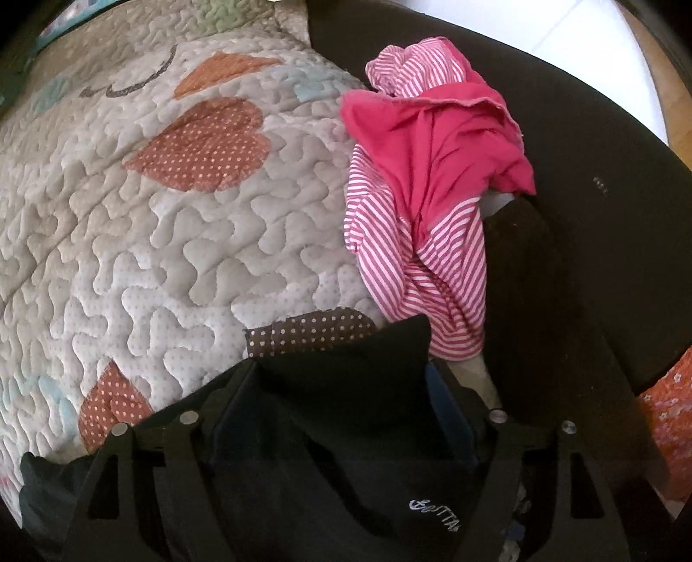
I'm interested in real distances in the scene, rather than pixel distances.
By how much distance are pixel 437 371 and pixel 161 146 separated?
0.208 meters

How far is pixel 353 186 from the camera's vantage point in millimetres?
156

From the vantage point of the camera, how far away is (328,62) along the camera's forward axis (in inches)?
8.70

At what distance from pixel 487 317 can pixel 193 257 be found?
17.6 cm

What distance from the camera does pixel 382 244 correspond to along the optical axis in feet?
0.480

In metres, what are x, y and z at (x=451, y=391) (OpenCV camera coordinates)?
(0.040, 0.037, 0.089)

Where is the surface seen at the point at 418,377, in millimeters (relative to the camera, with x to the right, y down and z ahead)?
(35, 41, 119)

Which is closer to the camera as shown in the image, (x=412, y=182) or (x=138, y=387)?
(x=138, y=387)

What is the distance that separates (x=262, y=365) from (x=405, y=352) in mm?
68

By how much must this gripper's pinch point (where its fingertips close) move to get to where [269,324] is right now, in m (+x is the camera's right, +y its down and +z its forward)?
(-0.039, -0.017, 0.003)

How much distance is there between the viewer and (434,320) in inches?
5.98

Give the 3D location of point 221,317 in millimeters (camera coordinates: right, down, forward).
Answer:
(-64, 14, 127)

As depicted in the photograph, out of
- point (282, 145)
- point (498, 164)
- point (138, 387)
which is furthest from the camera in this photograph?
point (282, 145)

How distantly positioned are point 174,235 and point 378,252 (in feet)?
0.386

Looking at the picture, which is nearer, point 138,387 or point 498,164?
point 138,387

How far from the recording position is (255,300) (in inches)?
5.26

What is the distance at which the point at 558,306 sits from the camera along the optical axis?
126 millimetres

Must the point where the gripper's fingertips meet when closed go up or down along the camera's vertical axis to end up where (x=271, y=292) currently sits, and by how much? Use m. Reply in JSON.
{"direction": "up", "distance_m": 0.034}

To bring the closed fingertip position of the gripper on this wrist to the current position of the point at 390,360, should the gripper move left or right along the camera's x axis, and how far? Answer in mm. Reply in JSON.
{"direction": "right", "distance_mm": 21}

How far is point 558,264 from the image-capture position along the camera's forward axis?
131 millimetres

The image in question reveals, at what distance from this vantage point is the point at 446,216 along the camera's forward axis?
0.138m

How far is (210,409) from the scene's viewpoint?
0.077 m

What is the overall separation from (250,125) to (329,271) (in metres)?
0.120

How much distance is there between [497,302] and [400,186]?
0.302 feet

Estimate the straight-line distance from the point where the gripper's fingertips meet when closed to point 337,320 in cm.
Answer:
2.4

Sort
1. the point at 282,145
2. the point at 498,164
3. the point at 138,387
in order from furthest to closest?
1. the point at 282,145
2. the point at 498,164
3. the point at 138,387

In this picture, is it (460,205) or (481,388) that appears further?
(481,388)
